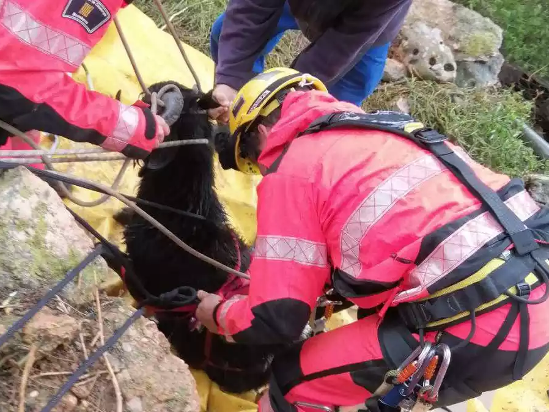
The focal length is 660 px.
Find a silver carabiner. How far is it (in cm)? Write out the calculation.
Location: (441, 370)
Edge pixels: (434, 399), (445, 345)
Size in pixels = √((445 − 434)² + (399 − 345)²) = 55 px
Physical size ≈ 11.4 cm
Distance from the camera = focal length × physical size ÷ size in pixels = 660 × 11.4 ÷ 55 = 136.8 cm
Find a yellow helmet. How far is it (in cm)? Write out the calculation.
Location: (262, 105)
Edge pixels: (232, 147), (290, 69)
Size in pixels = √((290 − 232)² + (147 − 69)²) = 97 px
Physical size ≈ 23.8 cm
Distance from the camera = focal length × physical size ÷ size in pixels = 660 × 23.8 ÷ 97 = 161.9 cm
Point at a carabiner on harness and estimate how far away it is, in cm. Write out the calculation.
Location: (408, 379)
Edge pixels: (389, 410), (430, 342)
Size in pixels = √((430 − 389)² + (410 − 342)²) = 79 px
Physical size ≈ 16.8 cm
Distance from the camera = focal length × physical size ÷ size in pixels = 660 × 16.8 ÷ 79 = 140.4 cm
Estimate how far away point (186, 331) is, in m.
1.841
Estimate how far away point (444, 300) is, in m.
1.339
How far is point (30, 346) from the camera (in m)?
1.086
